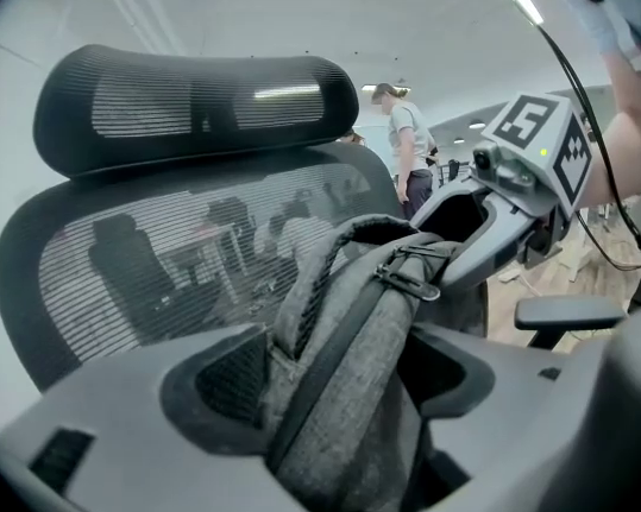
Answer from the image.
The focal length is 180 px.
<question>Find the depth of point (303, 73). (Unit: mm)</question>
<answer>around 183 millimeters</answer>
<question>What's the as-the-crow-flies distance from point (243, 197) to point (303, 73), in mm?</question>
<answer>around 207 millimeters</answer>
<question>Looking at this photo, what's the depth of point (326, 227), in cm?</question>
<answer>around 23.3 centimeters</answer>
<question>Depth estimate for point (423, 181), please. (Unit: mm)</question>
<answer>around 1047 millimeters</answer>
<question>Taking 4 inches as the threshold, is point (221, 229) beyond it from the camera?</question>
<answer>yes</answer>
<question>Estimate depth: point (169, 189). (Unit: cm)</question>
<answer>around 14.0 centimeters</answer>
